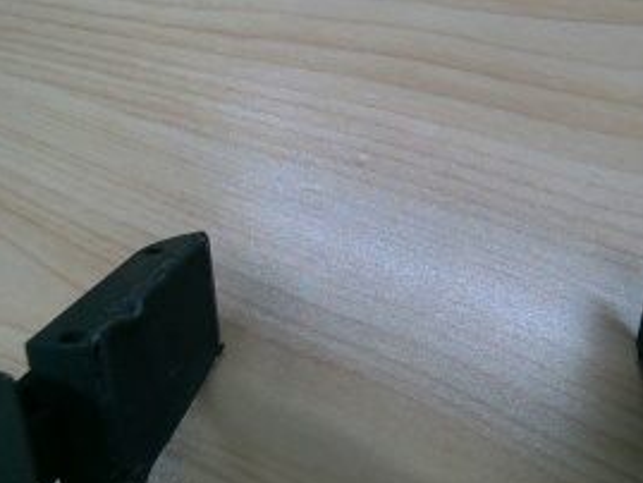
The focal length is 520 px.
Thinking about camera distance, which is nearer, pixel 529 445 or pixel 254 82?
pixel 529 445

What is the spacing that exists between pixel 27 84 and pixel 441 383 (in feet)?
0.41

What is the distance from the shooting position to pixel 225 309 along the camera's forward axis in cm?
10.6

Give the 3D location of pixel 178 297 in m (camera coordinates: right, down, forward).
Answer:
(-0.021, 0.008, 0.080)

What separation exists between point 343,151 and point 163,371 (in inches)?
2.60

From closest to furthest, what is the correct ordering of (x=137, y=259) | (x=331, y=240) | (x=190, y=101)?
(x=137, y=259), (x=331, y=240), (x=190, y=101)

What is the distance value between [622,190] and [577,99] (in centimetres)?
2.7

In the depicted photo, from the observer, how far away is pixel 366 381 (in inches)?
3.78

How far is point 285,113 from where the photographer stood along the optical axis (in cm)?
12.8

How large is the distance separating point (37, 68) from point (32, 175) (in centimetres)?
3.5

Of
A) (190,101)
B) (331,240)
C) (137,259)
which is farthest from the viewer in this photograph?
(190,101)

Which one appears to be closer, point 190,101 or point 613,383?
point 613,383

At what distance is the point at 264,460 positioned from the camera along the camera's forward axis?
9.2cm

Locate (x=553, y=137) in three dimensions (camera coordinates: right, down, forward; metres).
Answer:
(0.055, -0.025, 0.117)

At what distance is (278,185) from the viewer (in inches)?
4.68

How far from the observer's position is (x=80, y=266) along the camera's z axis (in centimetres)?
11.5

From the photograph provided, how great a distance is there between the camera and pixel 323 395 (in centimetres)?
9.6

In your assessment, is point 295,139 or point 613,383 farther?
point 295,139

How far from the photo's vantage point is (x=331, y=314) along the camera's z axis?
0.338 feet

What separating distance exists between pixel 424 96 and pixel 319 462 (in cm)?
8.6

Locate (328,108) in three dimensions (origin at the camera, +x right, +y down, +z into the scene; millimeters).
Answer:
(2, -32, 128)

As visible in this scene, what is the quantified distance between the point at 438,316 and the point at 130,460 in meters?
0.06

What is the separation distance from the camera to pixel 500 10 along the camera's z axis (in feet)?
0.45
